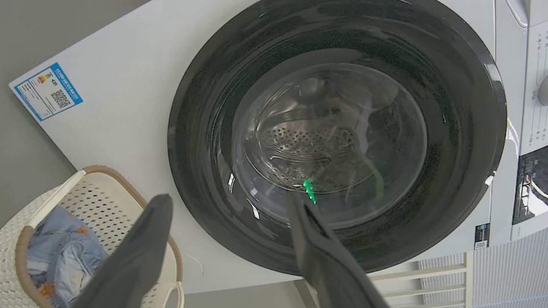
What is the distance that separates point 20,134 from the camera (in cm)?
42.1

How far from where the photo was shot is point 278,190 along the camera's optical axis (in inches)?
21.21

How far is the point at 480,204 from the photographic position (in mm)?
513

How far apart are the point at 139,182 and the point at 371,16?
435 millimetres

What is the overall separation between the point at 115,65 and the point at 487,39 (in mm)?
464

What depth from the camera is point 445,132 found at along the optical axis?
1.379 feet

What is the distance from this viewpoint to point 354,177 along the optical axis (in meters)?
0.519

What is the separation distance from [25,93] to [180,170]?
0.270 metres

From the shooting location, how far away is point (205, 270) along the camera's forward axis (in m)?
0.657

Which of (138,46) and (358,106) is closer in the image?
(138,46)

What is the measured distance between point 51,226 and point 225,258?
34.3cm

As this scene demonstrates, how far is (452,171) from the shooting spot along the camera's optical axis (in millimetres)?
438

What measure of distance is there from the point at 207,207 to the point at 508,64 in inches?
18.00

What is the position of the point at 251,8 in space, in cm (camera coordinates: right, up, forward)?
(-2.5, 16.0, 31.6)

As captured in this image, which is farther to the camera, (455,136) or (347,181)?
(347,181)

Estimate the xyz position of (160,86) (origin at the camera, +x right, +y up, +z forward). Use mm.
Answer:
(-158, 95, 390)

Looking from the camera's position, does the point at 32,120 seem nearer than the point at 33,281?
No

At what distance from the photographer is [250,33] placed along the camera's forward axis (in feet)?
1.086

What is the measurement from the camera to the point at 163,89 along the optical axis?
15.44 inches

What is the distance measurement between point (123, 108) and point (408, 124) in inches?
16.48

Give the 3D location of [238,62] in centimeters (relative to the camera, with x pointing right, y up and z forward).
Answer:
(-4.5, 11.3, 35.6)
